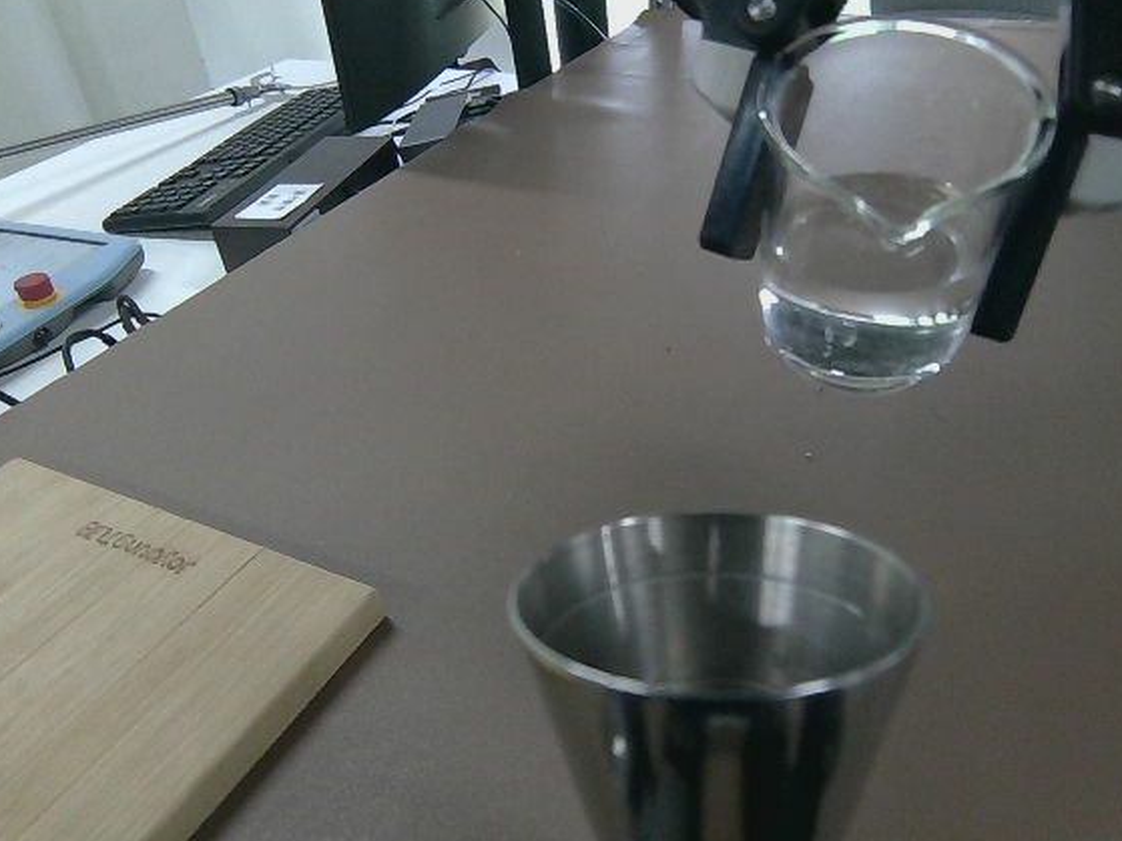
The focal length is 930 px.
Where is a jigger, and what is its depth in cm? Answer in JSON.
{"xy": [723, 657], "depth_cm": 11.7}
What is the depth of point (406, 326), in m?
0.59
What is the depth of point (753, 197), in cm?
16.8
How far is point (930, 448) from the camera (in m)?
0.46
